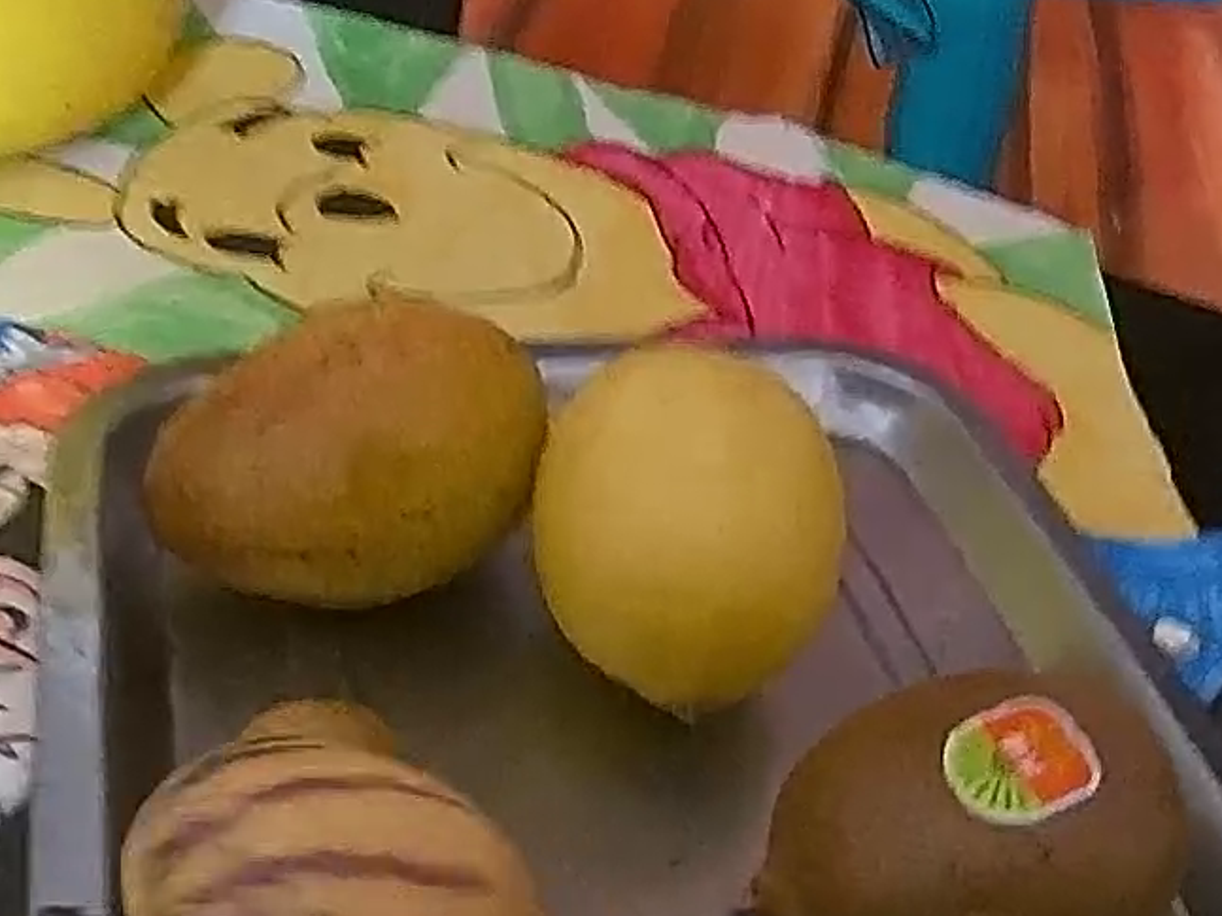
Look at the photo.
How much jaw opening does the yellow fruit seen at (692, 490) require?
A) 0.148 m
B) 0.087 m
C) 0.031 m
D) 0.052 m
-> D)
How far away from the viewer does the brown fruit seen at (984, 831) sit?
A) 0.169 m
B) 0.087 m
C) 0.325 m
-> A)
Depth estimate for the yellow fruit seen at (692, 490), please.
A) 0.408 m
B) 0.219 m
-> B)
